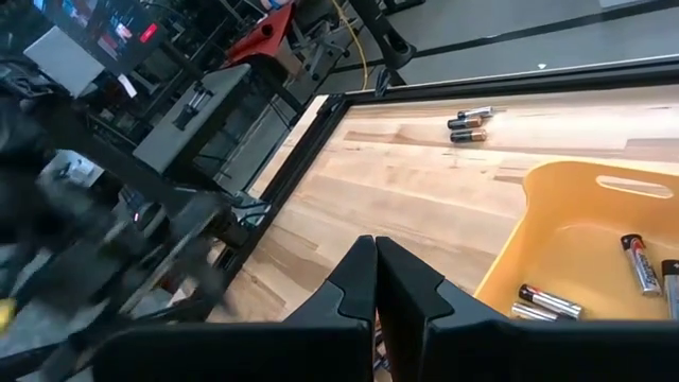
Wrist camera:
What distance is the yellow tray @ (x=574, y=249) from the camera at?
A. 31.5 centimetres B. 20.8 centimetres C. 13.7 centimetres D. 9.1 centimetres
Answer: A.
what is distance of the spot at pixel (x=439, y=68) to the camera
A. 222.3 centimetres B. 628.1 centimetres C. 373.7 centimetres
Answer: A.
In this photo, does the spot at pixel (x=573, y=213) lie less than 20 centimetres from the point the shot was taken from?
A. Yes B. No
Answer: B.
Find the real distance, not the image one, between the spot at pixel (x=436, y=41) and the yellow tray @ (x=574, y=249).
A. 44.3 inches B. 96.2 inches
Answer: B.
